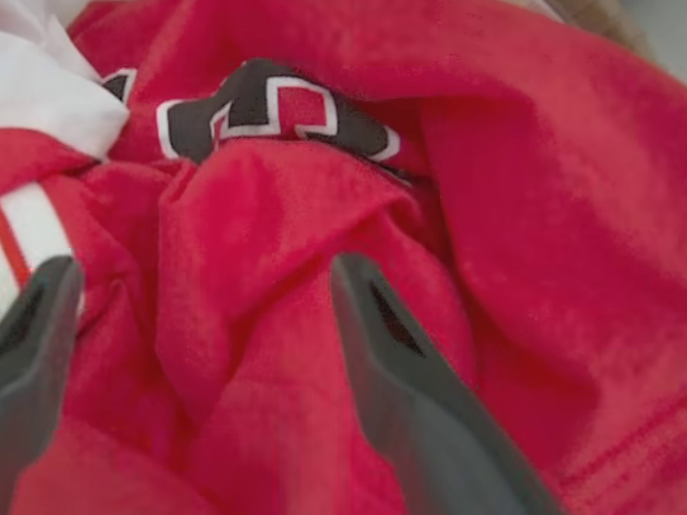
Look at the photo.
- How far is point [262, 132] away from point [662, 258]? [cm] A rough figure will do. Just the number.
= 9
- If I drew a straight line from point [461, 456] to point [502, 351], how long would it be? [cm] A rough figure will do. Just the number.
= 8
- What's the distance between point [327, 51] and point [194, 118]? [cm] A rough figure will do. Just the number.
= 4
